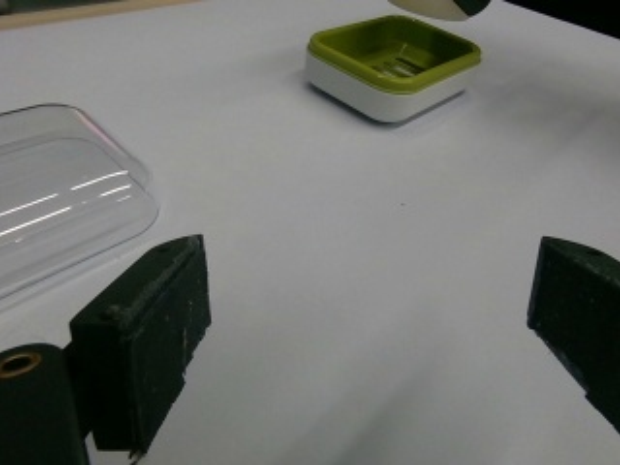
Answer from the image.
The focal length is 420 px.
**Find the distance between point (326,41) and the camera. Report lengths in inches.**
12.4 in.

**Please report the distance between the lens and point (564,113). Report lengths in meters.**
0.355 m.

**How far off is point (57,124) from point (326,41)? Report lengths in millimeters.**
189 mm.

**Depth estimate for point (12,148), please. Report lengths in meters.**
0.233 m.

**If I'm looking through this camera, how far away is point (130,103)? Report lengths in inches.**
11.1 in.

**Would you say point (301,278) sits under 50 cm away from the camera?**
Yes.

